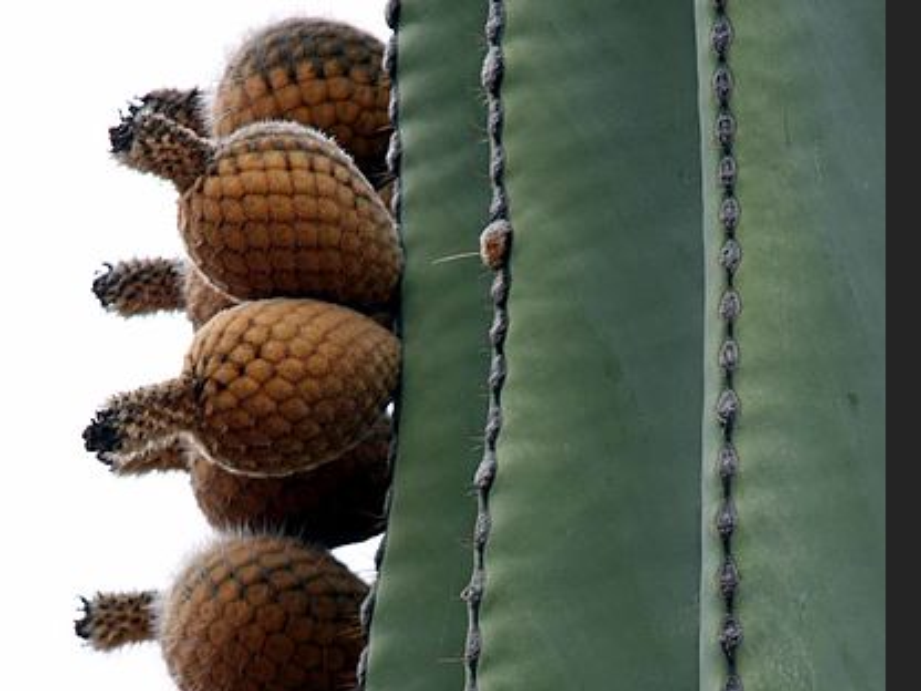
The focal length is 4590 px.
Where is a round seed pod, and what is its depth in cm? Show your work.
Location: (262, 390)
Endpoints: (85, 437), (399, 353)
Size in the image = √((399 - 85)² + (437 - 353)²) = 325 px
Physical size ≈ 8.0 cm
Depth = focal length × physical size / size in the image = 4590 × 8.0 / 325 = 113.0 cm
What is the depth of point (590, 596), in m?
1.05
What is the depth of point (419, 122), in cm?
116.9
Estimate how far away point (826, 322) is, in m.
1.02
